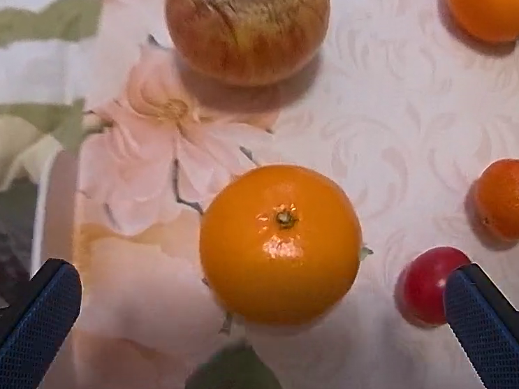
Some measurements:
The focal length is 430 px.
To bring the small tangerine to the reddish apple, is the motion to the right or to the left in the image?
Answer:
Left.
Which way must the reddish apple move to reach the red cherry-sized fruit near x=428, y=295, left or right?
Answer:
Right.
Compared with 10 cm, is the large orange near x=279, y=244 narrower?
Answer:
Yes.
